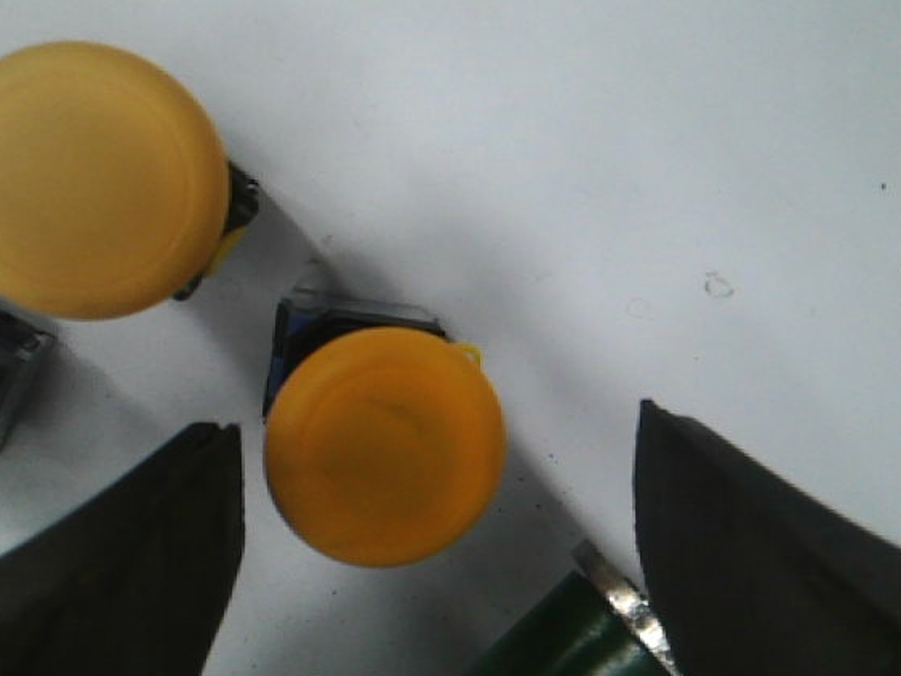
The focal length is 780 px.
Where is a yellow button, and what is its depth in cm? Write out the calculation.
Pixel: (79, 165)
Endpoints: (80, 44), (80, 317)
Apparent size = 317 - 44 = 273 px
Actual size ~ 3.8 cm
Depth = focal length * actual size / apparent size = 780 * 3.8 / 273 = 10.9 cm
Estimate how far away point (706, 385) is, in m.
0.216
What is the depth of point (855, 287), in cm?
22.2
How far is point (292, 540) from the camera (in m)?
0.195
